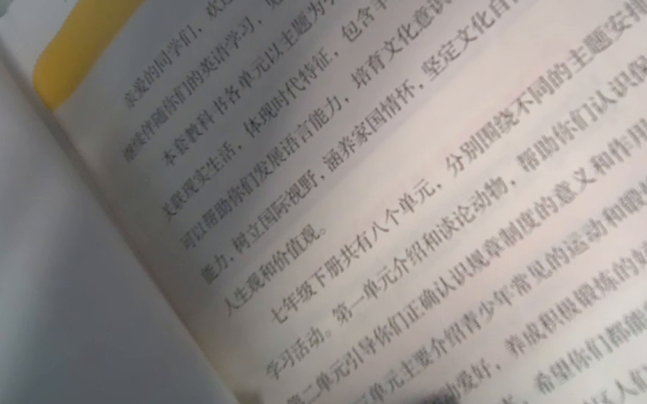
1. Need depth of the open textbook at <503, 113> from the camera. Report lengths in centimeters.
8.7 centimetres
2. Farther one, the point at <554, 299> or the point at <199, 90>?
the point at <199, 90>
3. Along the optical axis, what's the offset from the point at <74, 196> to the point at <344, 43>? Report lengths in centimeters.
-2.0 centimetres
